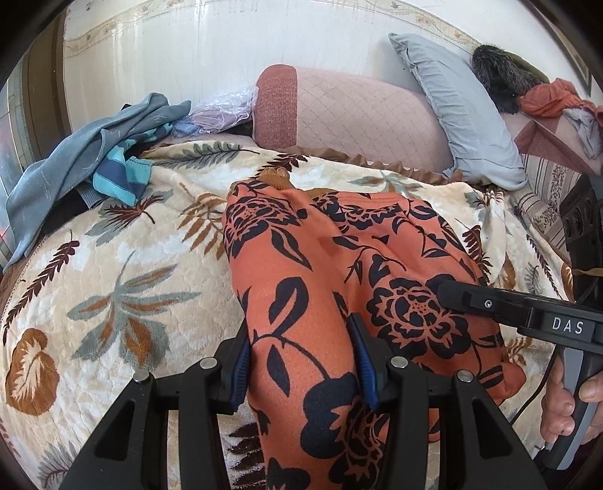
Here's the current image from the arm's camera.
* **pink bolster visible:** yes
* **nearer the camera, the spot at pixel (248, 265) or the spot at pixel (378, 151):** the spot at pixel (248, 265)
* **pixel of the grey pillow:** (460, 113)
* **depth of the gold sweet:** not found
